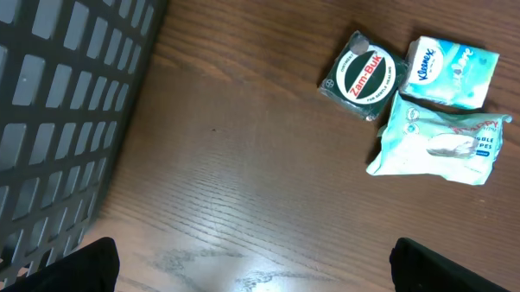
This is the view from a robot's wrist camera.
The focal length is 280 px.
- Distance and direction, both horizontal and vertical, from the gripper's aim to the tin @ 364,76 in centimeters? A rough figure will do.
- right 11cm; up 2cm
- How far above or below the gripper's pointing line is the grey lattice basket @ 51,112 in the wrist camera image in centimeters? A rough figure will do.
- up 2cm
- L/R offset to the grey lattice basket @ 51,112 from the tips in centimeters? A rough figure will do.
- left 12cm
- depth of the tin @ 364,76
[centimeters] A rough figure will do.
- 27cm
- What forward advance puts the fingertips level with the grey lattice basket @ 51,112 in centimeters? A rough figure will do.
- 9cm
